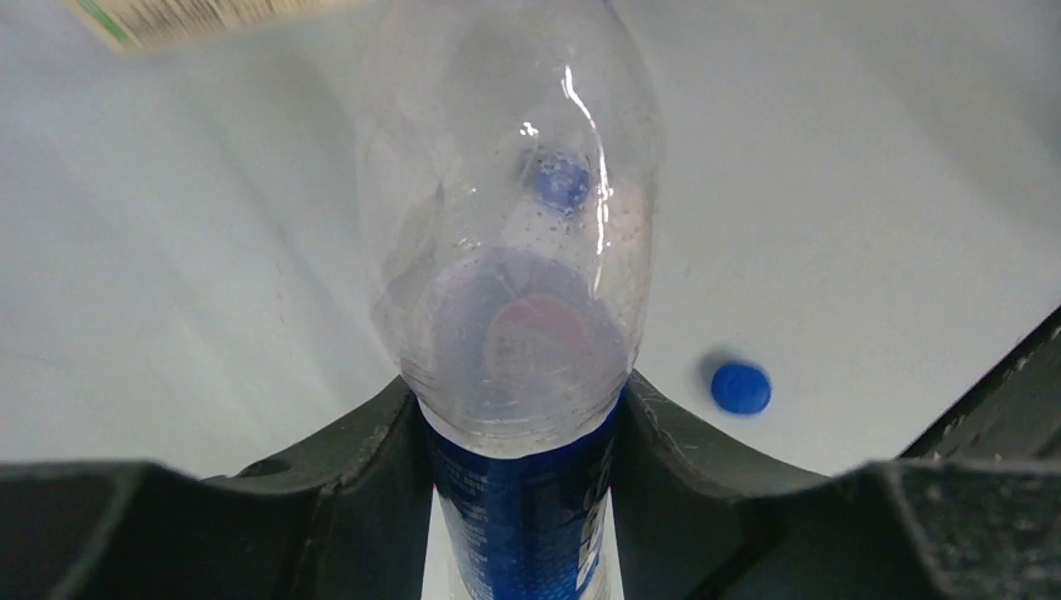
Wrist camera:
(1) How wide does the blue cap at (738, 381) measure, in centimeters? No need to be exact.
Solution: Around 3 cm, I'd say.
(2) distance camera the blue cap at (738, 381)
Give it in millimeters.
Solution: Around 296 mm.
